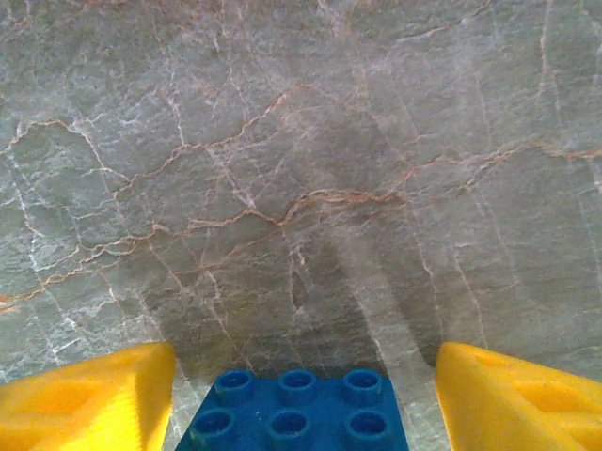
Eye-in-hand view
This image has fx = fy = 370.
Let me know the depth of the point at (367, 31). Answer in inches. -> 3.3
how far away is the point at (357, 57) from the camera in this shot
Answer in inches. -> 3.4
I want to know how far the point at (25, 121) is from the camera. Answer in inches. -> 3.8
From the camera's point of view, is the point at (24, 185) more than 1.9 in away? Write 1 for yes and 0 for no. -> 1
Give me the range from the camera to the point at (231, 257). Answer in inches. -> 3.8
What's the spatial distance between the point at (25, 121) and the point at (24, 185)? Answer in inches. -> 0.7
